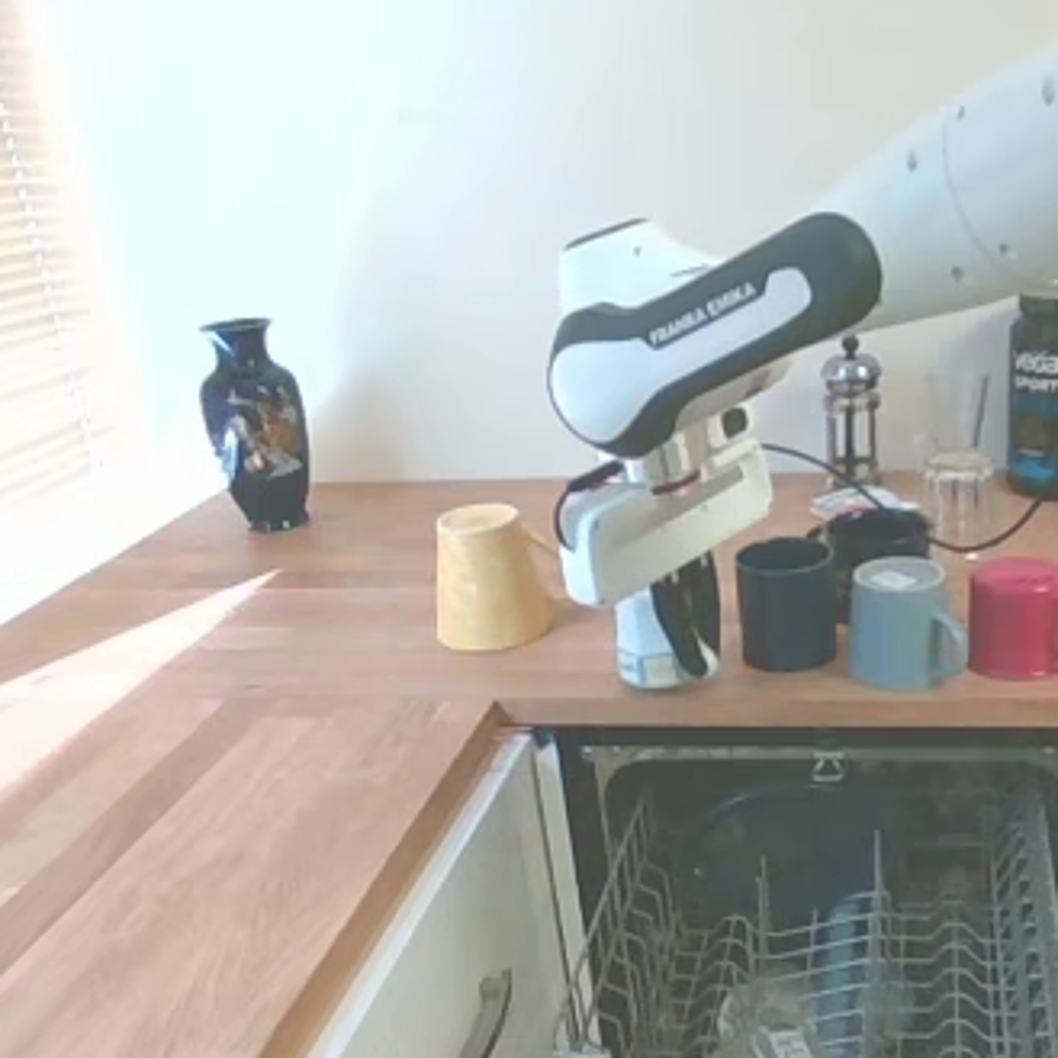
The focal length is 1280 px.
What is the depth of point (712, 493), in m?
1.00
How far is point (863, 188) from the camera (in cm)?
67.4
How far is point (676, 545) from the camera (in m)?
0.98
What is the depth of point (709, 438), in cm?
95.9
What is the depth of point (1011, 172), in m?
0.62
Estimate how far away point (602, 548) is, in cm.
93.2
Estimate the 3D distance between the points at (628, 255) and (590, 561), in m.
0.21
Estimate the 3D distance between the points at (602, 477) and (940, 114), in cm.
37.6
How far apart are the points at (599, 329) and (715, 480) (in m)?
0.25
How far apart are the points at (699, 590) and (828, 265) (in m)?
0.39
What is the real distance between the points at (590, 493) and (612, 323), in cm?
18.4
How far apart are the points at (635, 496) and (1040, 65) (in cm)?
43.2
